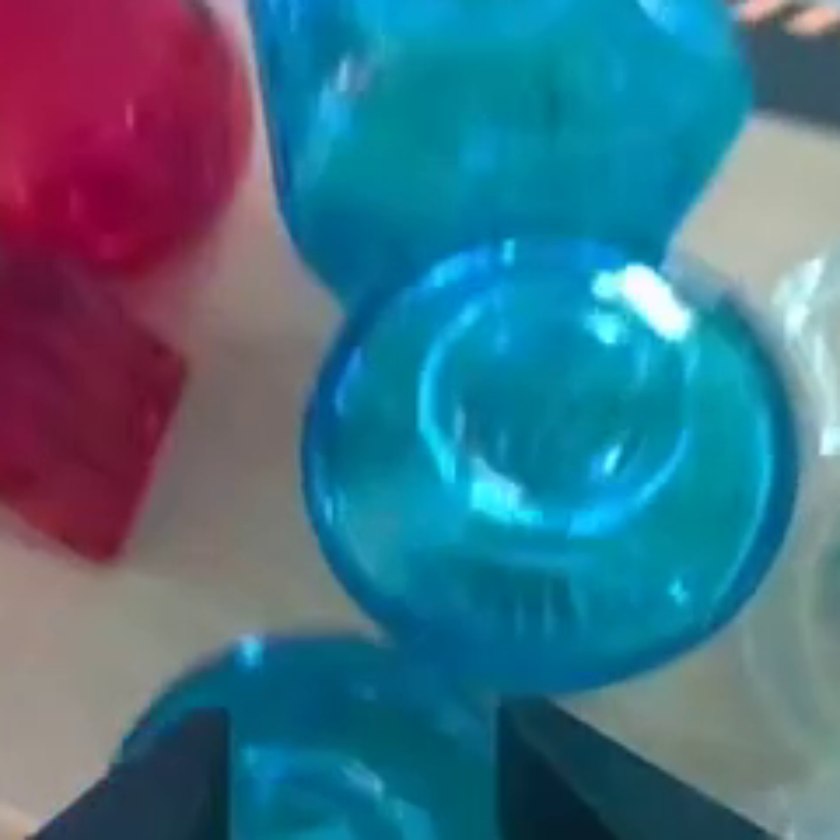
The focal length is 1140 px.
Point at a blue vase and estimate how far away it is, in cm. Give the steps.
Location: (502, 75)
Endpoints: (266, 118), (737, 48)
Size in pixels = √((737 − 266)² + (118 − 48)²) = 476 px
Real size ≈ 6.7 cm
Distance from the camera = focal length × real size ÷ size in pixels = 1140 × 6.7 ÷ 476 = 16.0 cm
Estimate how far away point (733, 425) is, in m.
0.155
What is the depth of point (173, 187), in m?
0.232
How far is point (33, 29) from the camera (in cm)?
19.4
